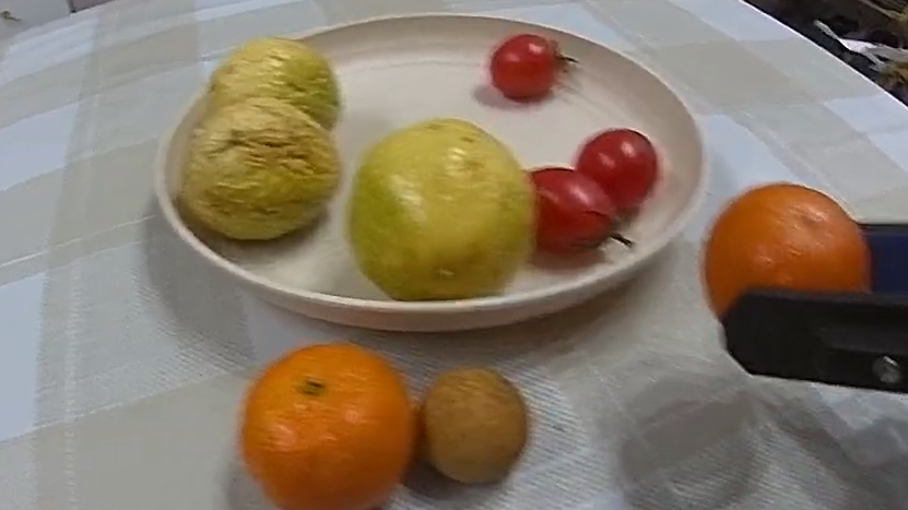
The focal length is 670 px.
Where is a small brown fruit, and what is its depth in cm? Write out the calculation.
Location: (475, 425)
Edge pixels: (474, 368), (474, 485)
Span in pixels = 485 − 368 = 117 px
Physical span ≈ 3.3 cm
Depth = focal length × physical span / span in pixels = 670 × 3.3 / 117 = 18.9 cm
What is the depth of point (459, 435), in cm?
18.4
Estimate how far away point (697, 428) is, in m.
0.206
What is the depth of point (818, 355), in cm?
13.7
